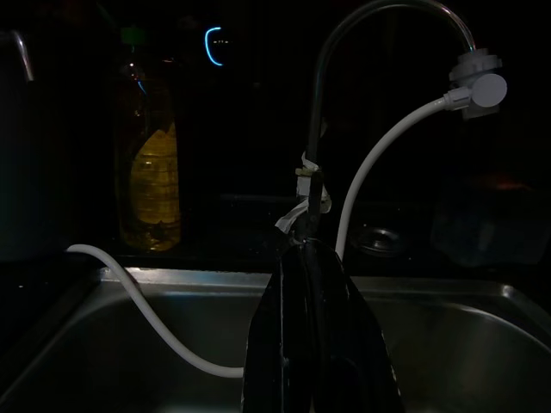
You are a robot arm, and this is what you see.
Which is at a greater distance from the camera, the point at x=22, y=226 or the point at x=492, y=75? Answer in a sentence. The point at x=22, y=226 is more distant.
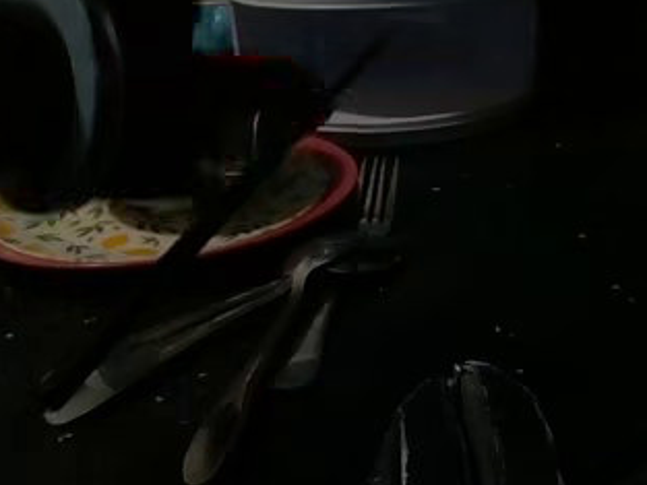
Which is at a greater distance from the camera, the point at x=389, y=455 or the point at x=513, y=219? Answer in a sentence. The point at x=513, y=219 is more distant.
